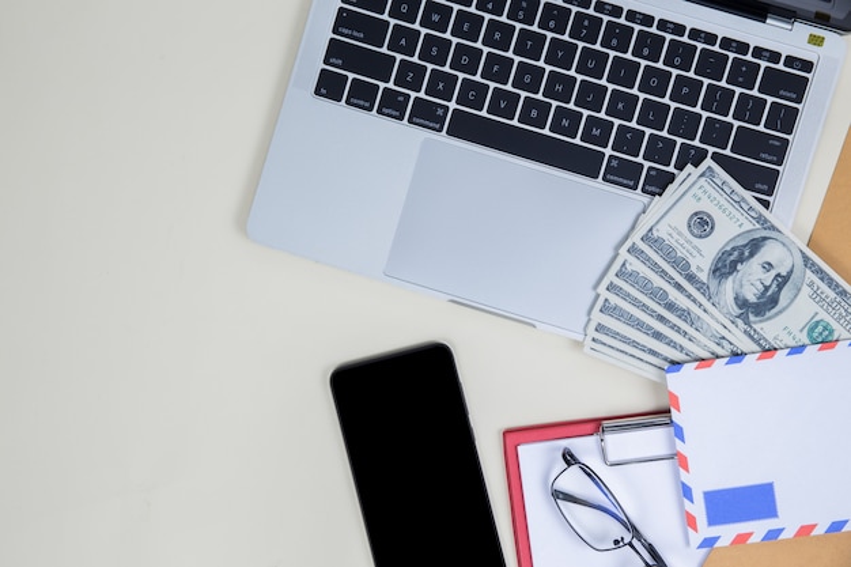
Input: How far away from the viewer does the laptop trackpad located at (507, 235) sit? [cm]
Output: 76.4 cm
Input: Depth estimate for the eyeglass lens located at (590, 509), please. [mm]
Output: 774 mm
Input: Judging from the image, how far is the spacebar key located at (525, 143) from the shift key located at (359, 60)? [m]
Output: 0.108 m
